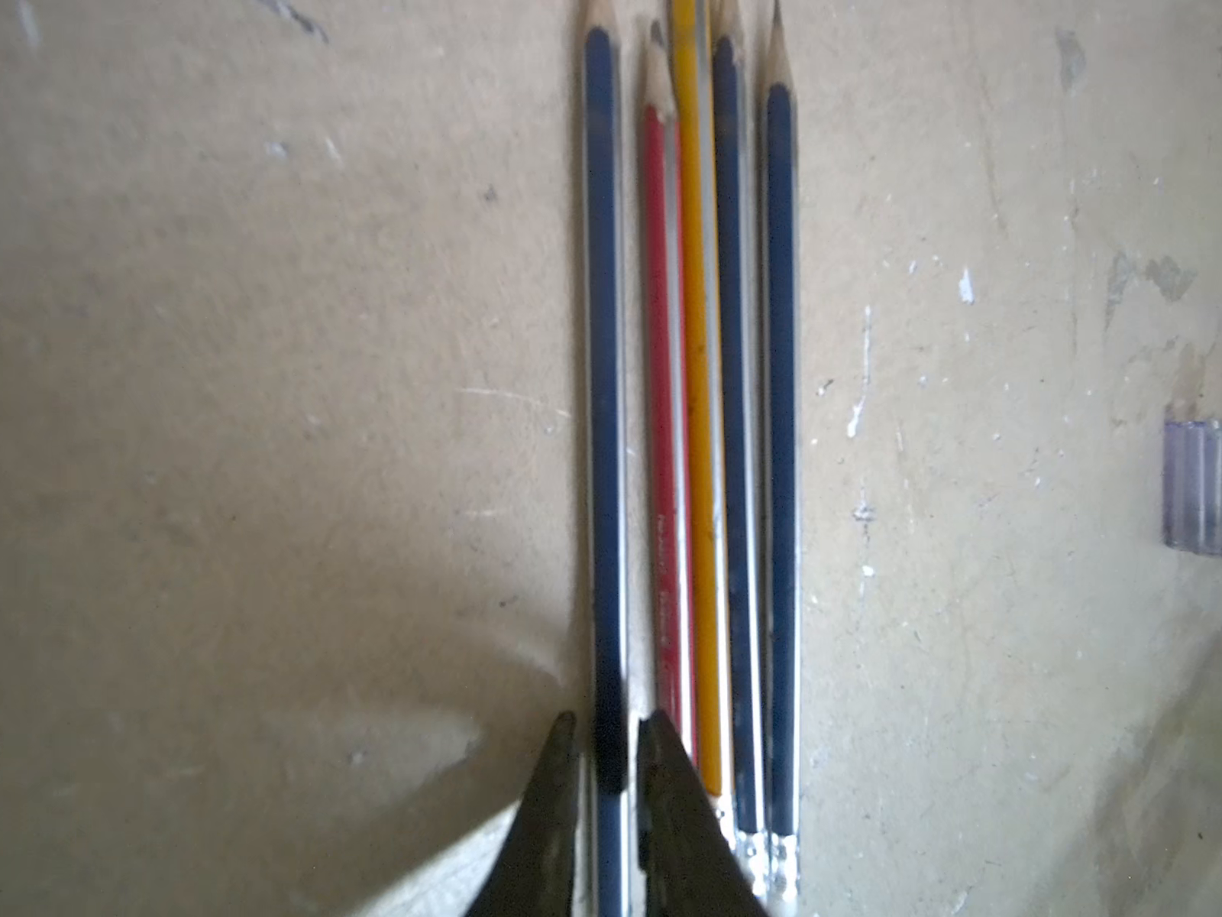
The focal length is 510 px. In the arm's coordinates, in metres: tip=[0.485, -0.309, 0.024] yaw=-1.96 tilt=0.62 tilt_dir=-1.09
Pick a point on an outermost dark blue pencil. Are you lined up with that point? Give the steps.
Outermost dark blue pencil: at (604, 397)
Spot straight below the gripper: (603, 734)
Gap right in the picture ≈ 0.000 m
Gap up in the picture ≈ 0.061 m
Picture right, in the arm's axes = (cos(yaw), sin(yaw)) = (cos(-1.96), sin(-1.96)) = (-0.379, -0.925)
Picture up, in the arm's axes = (-sin(yaw), cos(yaw)) = (0.925, -0.379)
Move = gap right × picture right + gap up × picture up = 0.000 × (-0.379, -0.925) + 0.061 × (0.925, -0.379) = (0.056, -0.023) m
New position = tip + move = (0.485, -0.309) + (0.056, -0.023) = (0.541, -0.332) m
Length of the move = √(0.056² + (-0.023)²) = 0.061 m
Lined up (within 0.02 m)? 0.061 ≥ 0.02, so no
